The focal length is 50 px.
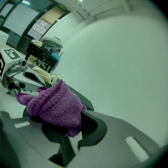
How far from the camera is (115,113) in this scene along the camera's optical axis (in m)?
0.123

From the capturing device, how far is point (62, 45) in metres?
0.822

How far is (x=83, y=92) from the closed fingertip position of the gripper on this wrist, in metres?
0.118

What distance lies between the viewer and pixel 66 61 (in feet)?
1.710

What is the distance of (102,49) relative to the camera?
254mm

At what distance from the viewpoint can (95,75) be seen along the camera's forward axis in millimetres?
220

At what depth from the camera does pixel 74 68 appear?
0.344m

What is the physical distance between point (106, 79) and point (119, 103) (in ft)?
0.310

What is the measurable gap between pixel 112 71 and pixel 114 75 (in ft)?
0.069

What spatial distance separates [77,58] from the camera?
38.7 centimetres

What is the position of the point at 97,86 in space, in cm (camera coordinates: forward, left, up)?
(19.2, -5.4, -0.9)

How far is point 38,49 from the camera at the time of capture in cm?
44.1

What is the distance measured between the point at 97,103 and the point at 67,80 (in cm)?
24.3

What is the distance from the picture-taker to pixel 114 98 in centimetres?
14.2

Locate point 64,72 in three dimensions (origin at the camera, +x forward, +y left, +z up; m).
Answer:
(0.420, 0.179, 0.101)

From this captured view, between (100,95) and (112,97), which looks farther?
(100,95)

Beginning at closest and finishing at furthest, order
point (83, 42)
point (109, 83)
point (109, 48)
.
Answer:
point (109, 83) < point (109, 48) < point (83, 42)

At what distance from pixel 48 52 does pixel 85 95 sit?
918 millimetres

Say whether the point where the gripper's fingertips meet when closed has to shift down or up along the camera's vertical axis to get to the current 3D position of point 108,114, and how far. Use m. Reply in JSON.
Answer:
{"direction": "down", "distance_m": 0.037}

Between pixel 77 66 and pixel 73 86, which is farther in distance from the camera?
pixel 77 66

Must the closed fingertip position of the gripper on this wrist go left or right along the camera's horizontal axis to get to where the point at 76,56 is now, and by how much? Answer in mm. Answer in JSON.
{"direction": "left", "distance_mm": 42}

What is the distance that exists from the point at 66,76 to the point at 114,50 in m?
0.351

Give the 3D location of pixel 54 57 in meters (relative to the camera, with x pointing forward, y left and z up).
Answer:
(0.640, 0.458, 0.431)

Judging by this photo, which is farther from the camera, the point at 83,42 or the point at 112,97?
the point at 83,42

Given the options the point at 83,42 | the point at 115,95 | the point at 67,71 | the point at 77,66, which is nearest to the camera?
the point at 115,95

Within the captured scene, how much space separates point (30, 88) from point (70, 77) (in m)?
0.251

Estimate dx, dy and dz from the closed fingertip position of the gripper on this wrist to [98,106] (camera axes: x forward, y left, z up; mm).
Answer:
(55, -75, -24)
